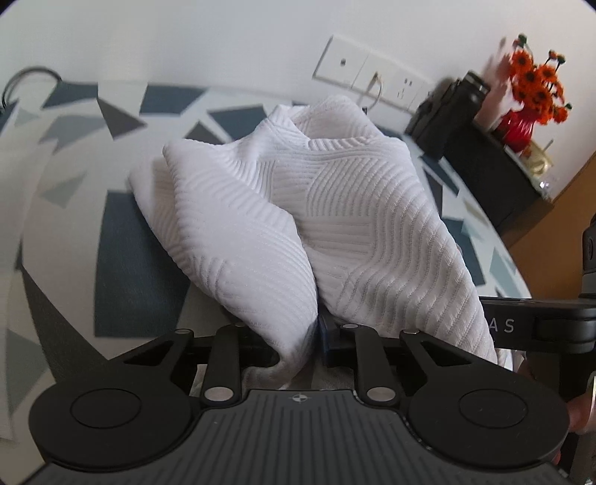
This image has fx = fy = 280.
Question: What's the camera depth reading for the tabletop located at (x=123, y=257) in cm? Roughly is fine.
Answer: 19 cm.

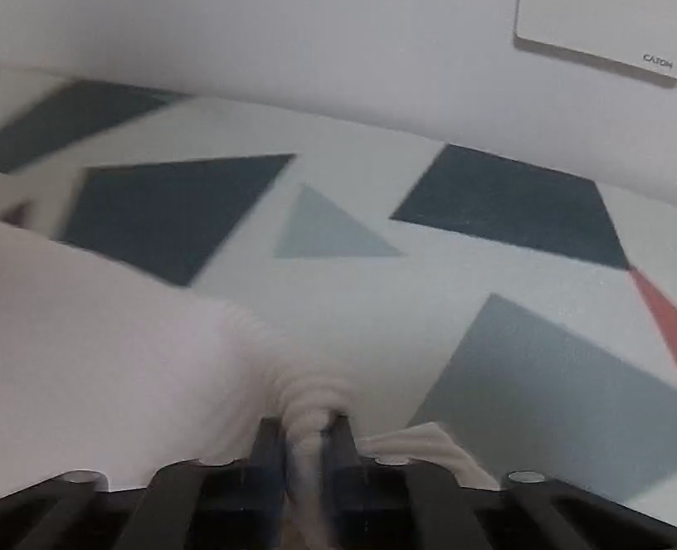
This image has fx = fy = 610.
Question: What's the camera depth reading for point (x=551, y=352) in cm? Roughly is fine.
Answer: 21 cm.

